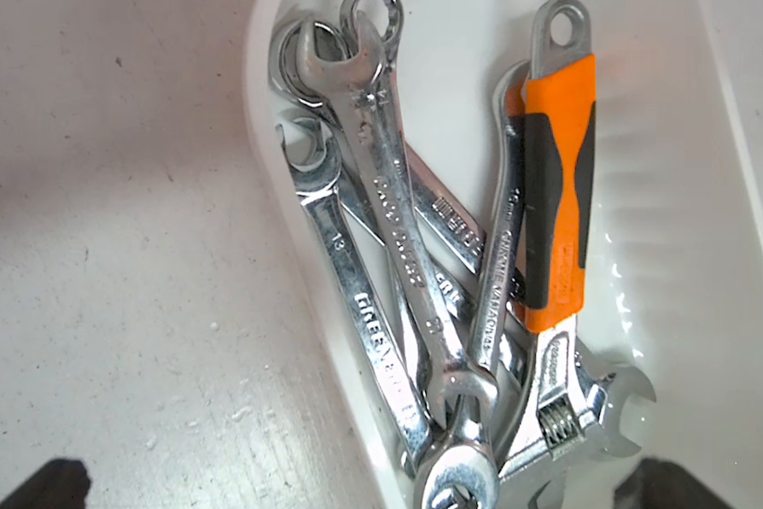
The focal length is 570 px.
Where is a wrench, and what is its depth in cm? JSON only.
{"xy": [353, 81], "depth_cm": 20.0}
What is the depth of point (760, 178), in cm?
29.9
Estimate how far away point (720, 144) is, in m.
0.211
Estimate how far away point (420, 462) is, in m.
0.221
